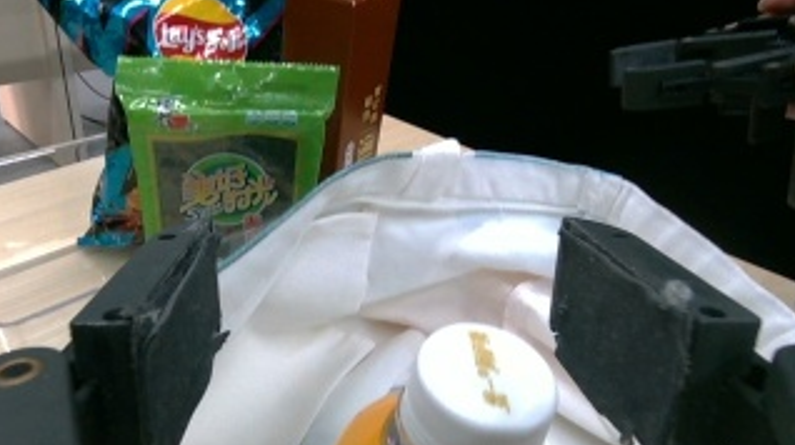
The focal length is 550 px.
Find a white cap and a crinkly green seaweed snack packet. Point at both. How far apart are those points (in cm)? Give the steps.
White cap: pixel (478, 401), depth: about 10.7 cm
Crinkly green seaweed snack packet: pixel (226, 116), depth: about 29.1 cm
Gap in the image plane: about 12.7 cm
Depth gap = 29.1 - 10.7 = 18.4 cm
Total distance = sqrt(gap in the image plane^2 + depth gap^2) = sqrt(12.7^2 + 18.4^2) = 22.4 cm
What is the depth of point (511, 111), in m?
1.206
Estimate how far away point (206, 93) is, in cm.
29.1
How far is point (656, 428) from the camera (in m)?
0.074
